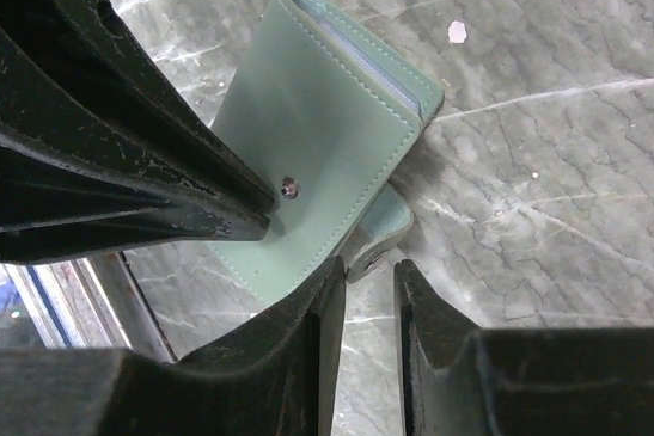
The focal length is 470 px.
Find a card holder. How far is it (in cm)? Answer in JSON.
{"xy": [325, 108], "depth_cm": 16.0}
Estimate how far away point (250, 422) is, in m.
0.055
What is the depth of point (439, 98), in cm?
16.7
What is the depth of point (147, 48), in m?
0.228
